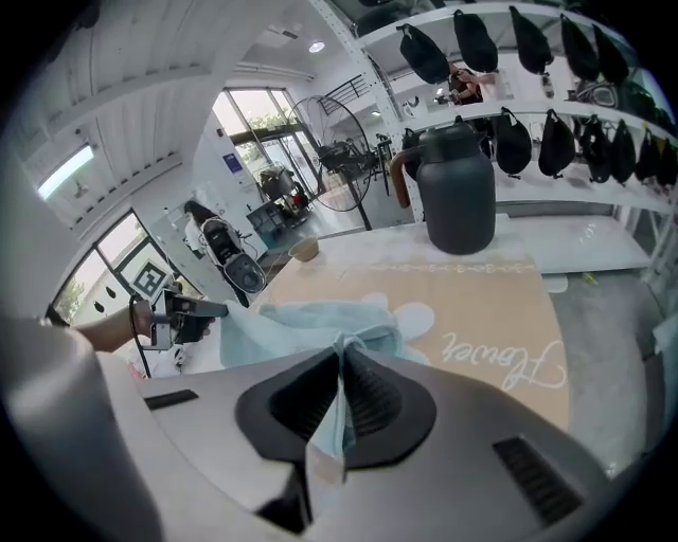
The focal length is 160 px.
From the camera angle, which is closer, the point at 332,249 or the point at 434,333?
the point at 434,333

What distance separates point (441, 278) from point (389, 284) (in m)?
0.096

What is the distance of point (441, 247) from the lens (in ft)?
0.953

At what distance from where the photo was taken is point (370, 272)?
0.353 metres

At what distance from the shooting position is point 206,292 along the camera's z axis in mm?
2188

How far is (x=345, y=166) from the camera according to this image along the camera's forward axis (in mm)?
877

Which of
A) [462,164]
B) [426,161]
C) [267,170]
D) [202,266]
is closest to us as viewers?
[462,164]

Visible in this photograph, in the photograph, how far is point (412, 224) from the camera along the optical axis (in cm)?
41.4

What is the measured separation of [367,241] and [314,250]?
182 millimetres

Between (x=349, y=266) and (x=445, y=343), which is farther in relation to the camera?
(x=349, y=266)

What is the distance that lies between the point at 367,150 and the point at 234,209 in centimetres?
309.0

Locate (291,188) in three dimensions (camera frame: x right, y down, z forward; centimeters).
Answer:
(-120.1, -195.0, 354.7)

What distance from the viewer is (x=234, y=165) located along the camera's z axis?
9.185 feet

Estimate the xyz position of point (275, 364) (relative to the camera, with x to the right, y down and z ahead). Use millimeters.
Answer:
(-36, 53, 77)

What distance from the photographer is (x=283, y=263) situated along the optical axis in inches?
92.57

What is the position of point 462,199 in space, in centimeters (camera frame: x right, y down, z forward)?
(18.7, -10.8, 20.0)

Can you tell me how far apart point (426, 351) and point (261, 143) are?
5375 millimetres

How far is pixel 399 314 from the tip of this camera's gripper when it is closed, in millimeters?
168

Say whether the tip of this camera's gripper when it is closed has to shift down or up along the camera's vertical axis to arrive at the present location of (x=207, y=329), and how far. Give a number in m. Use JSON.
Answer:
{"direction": "down", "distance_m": 0.072}

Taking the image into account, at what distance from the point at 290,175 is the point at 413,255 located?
426.8cm

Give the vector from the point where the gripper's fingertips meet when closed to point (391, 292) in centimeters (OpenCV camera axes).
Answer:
(9.9, -1.0, 17.7)

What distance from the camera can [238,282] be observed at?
1534 mm

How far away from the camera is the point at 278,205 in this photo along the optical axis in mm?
3592

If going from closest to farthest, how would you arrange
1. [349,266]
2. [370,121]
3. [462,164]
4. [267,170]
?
[462,164] < [349,266] < [267,170] < [370,121]

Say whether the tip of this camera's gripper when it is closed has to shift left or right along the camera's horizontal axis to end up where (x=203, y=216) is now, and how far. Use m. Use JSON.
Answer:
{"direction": "left", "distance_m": 1.388}

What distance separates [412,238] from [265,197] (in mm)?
3992
